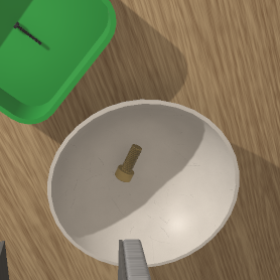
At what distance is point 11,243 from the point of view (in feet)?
1.237

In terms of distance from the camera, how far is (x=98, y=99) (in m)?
0.329

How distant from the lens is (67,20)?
0.296 metres

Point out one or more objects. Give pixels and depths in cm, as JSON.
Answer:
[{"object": "bowl", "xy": [159, 190], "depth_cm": 36.8}, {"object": "bolt", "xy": [24, 31], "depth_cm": 29.1}]

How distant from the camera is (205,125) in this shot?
0.310 meters

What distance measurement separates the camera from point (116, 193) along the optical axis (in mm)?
363

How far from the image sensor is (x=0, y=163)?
341 millimetres
